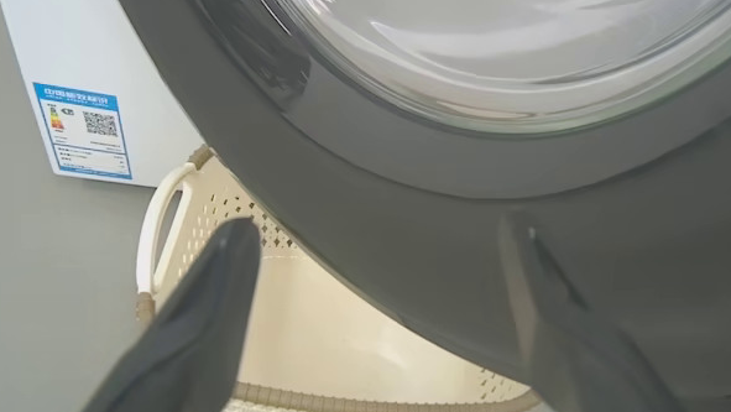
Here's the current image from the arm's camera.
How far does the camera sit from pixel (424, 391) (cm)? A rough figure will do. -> 52 centimetres
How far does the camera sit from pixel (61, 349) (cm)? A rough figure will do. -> 50 centimetres
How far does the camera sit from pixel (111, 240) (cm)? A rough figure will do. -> 56 centimetres
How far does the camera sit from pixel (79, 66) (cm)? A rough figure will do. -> 47 centimetres
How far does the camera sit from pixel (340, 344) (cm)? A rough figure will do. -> 54 centimetres
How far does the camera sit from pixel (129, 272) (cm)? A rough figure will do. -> 55 centimetres
